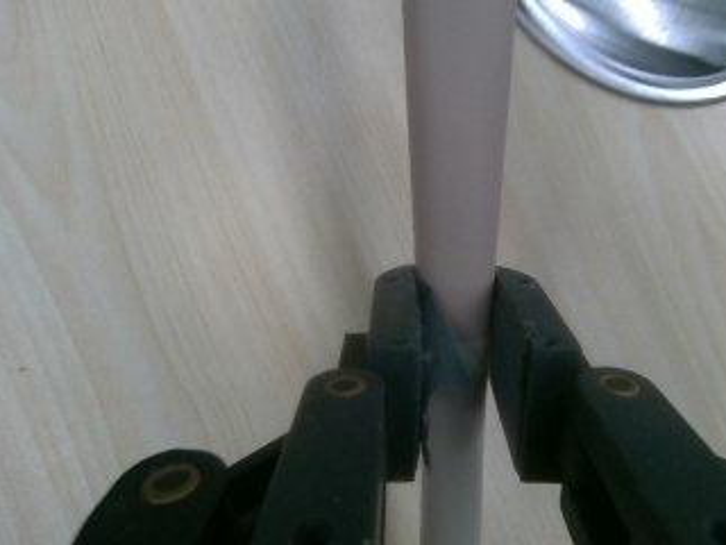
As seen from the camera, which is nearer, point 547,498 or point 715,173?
point 547,498

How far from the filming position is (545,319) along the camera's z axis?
78 millimetres

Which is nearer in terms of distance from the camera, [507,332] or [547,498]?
[507,332]

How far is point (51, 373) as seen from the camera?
14.2 cm

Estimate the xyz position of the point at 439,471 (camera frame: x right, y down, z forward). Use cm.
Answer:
(1.5, 3.8, 9.3)

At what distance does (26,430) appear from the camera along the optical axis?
0.139 m

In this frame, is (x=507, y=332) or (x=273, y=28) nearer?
(x=507, y=332)

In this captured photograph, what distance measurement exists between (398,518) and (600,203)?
0.396 ft

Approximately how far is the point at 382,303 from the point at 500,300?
0.022 metres

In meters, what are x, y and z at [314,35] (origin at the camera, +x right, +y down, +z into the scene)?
(-0.016, -0.078, 0.163)

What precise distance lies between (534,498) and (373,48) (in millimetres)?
154

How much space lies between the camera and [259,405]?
0.145m

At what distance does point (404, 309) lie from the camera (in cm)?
8.3

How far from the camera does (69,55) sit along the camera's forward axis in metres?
0.155

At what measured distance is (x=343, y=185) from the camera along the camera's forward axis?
0.157m

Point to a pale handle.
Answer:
[454,171]

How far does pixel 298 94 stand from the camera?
160 mm

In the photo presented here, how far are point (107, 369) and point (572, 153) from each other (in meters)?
0.161
